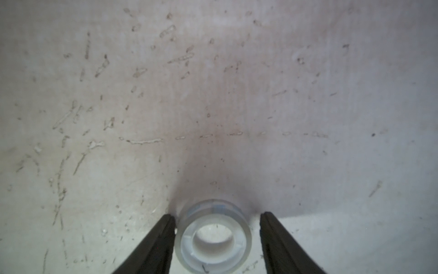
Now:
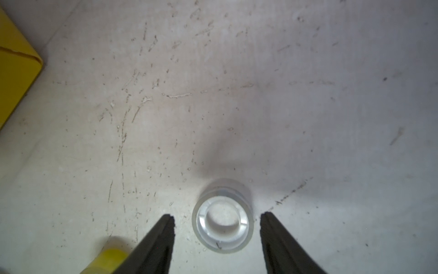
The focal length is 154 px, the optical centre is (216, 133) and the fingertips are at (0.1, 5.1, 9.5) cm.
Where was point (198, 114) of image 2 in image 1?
[172, 165]
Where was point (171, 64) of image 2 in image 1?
[133, 99]
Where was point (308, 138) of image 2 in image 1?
[297, 191]
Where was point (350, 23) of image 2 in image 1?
[351, 73]
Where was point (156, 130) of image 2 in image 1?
[112, 184]
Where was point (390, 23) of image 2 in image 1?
[387, 79]
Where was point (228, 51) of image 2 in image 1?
[213, 90]
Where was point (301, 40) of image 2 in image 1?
[299, 86]
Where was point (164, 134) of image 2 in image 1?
[125, 189]
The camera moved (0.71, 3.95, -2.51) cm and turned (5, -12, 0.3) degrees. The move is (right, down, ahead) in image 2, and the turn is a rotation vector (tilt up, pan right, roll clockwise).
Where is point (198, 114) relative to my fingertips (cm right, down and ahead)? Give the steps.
In image 1: (172, 165)
Lens distortion: small
With the camera's turn undone = (172, 165) rotated by (-5, 12, -0.3) degrees = (205, 178)
Disparity in y = 178 - 114 = 64 px
Pixels from centre = 178 - 133 = 45 px
Depth = (focal length · move down - pixels from centre · move ahead) / disparity = (154 · 3.95 - 45 · (-2.51)) / 64 = (608.3 - (-112.95)) / 64 = 721.25 / 64 = 11.3 cm
Right of the camera = (x - centre x) · depth / focal length = (198 - 216) · 11.3 / 154 = -1.3 cm
Down from the camera = (y - centre y) · depth / focal length = (114 - 133) · 11.3 / 154 = -1.4 cm
From the fingertips = (right, down, depth) - fingertips = (-1.3, -1.4, 11.3) - (0.1, 5.1, 9.5) = (-1.4, -6.5, 1.8) cm
Would the fingertips close on that exact spot? no
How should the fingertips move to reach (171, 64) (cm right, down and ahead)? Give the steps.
In image 1: (133, 99)
Lens distortion: small
With the camera's turn undone = (133, 99) rotated by (-5, 12, -0.3) degrees = (172, 115)
Disparity in y = 115 - 64 = 51 px
Pixels from centre = 115 - 133 = -18 px
Depth = (focal length · move down - pixels from centre · move ahead) / disparity = (154 · 3.95 - (-18) · (-2.51)) / 51 = (608.3 - 45.18) / 51 = 563.12 / 51 = 11.0 cm
Right of the camera ≈ -3.2 cm
Down from the camera ≈ -4.6 cm
From the fingertips = (right, down, depth) - fingertips = (-3.2, -4.6, 11.0) - (0.1, 5.1, 9.5) = (-3.3, -9.7, 1.5) cm
Would the fingertips close on that exact spot? no
